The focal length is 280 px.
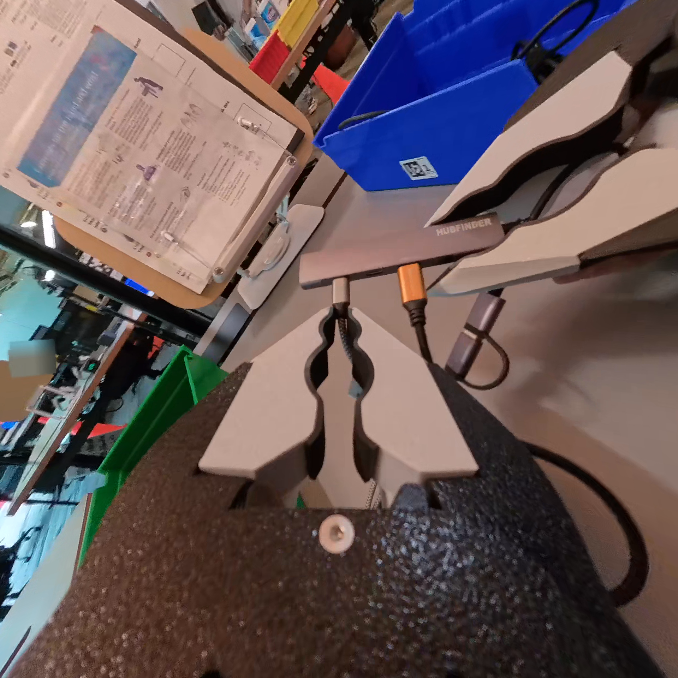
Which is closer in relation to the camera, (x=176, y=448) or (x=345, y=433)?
(x=176, y=448)

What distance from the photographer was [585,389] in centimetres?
16.8

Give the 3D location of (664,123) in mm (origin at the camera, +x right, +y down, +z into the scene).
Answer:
(124, -82, 108)

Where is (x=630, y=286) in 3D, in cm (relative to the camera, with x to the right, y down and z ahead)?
(17.9, -3.2, 17.5)

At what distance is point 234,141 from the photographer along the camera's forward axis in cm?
40.7

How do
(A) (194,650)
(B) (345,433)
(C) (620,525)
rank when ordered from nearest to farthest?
1. (A) (194,650)
2. (C) (620,525)
3. (B) (345,433)

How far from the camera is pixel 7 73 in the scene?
36.3 cm

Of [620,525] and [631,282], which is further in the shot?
[631,282]

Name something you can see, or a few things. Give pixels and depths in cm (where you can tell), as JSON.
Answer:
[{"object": "silver plug", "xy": [340, 289], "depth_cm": 14.8}, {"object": "orange plug", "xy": [411, 282], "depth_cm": 13.9}, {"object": "green bin", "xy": [157, 411], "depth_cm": 39.5}, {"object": "grey braided cable", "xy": [344, 344]}, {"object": "document stand", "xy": [147, 154], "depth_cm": 38.9}, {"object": "blue bin", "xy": [421, 147], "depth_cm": 28.7}]

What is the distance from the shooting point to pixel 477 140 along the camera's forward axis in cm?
24.4

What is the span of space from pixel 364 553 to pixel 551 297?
0.222 metres

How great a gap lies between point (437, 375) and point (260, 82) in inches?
20.36

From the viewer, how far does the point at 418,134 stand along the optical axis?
0.271m

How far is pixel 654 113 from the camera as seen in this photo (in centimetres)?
11.3

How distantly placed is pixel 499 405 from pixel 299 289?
1.085 ft

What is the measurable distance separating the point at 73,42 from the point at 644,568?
71.8 centimetres

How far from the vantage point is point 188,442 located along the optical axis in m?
0.070

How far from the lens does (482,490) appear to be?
0.061m
